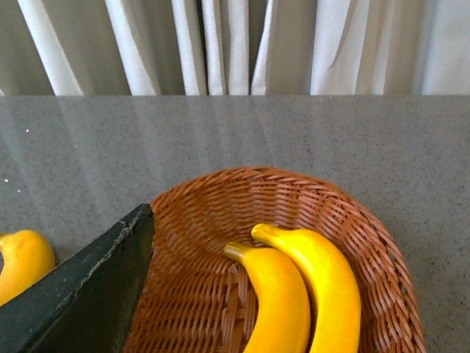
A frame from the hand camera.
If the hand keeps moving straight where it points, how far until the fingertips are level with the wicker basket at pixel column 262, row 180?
0.219 m ahead.

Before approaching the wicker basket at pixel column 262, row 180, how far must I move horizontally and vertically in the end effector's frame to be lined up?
Go 0.027 m left and 0.156 m down.

